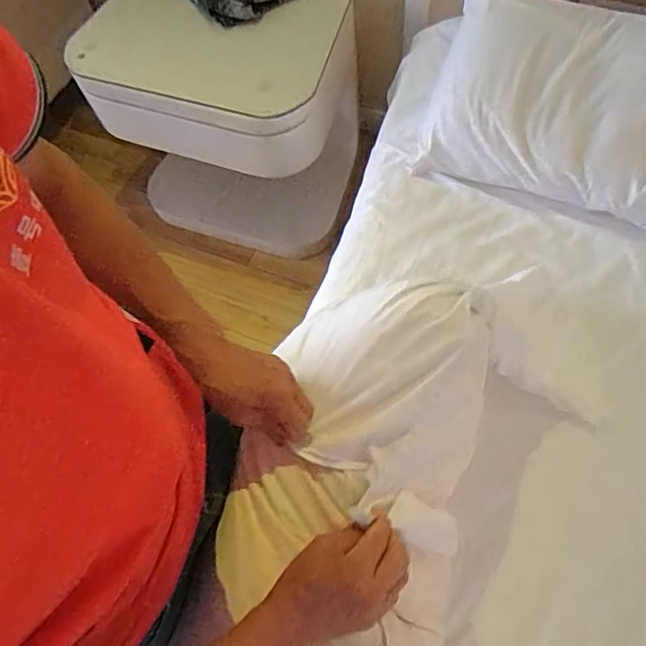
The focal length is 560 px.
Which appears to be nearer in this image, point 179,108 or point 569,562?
point 569,562

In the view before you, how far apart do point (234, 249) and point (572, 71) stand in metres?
1.000

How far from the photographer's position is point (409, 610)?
59.7 centimetres

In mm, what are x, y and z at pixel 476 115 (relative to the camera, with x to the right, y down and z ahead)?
(267, -359, 933)

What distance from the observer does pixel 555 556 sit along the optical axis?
0.835m

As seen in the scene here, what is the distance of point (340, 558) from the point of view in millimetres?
515

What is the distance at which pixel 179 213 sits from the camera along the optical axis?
1637 millimetres

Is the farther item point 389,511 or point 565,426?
point 565,426

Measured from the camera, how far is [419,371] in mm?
573

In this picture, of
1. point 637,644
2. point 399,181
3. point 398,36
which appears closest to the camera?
point 637,644

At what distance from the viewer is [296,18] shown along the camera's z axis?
1237 mm

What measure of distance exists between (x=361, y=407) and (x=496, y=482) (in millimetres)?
373

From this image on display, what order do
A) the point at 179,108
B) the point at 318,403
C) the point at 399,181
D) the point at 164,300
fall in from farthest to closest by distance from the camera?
the point at 179,108 > the point at 399,181 > the point at 318,403 > the point at 164,300

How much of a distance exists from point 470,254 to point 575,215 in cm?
21.3

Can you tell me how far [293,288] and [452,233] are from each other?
0.683 m

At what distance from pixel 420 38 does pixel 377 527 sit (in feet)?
3.479

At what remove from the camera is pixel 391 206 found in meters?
1.050

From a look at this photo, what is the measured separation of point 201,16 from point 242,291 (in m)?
0.716

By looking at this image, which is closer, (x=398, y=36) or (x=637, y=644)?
(x=637, y=644)

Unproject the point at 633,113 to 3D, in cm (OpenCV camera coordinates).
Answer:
(54.2, -36.5, 92.6)

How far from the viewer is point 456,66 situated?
3.625 feet

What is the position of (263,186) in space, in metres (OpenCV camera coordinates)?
(-0.180, -0.416, 1.678)

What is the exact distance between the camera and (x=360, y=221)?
3.425 ft
